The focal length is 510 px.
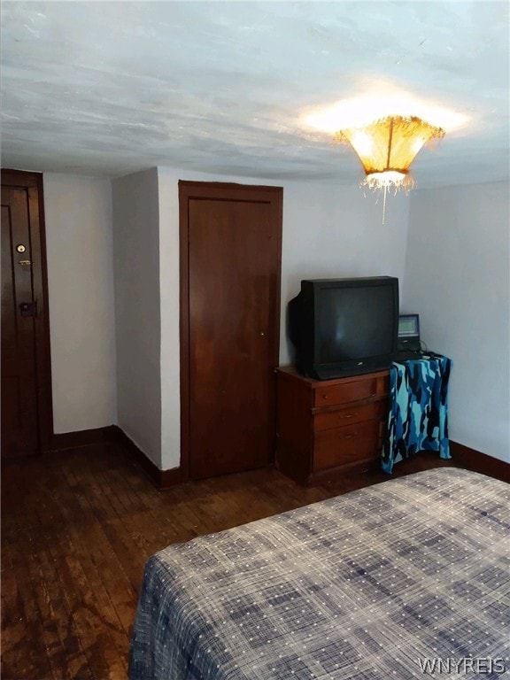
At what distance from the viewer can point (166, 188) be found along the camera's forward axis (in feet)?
10.5

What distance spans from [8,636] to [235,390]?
197 cm

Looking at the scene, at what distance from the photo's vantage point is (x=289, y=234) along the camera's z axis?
3756 mm

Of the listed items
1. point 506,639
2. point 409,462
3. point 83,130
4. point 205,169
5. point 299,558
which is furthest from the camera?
point 409,462

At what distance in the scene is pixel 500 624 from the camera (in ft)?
4.70

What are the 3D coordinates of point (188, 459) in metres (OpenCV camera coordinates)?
(-0.47, 0.84, 3.59)

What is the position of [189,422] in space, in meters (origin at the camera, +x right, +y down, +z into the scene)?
(-0.46, 0.57, 3.55)

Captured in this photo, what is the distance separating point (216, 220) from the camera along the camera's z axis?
341 cm

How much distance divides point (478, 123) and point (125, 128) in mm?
1368

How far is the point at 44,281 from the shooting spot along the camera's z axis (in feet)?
12.5

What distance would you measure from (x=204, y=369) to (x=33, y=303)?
140 cm

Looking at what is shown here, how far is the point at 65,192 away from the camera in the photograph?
12.4ft

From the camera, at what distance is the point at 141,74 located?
140 cm

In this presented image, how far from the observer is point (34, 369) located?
3.89 m

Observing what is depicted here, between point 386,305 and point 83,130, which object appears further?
point 386,305

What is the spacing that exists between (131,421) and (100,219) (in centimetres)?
158

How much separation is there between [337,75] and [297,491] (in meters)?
2.77

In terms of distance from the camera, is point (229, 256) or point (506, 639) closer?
point (506, 639)

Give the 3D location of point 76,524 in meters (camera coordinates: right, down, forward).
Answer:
(-1.06, 1.10, 3.05)

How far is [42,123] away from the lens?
79.4 inches

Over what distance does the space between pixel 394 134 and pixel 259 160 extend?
113 cm

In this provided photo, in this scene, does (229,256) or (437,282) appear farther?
(437,282)

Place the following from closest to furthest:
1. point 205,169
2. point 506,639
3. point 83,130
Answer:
1. point 506,639
2. point 83,130
3. point 205,169
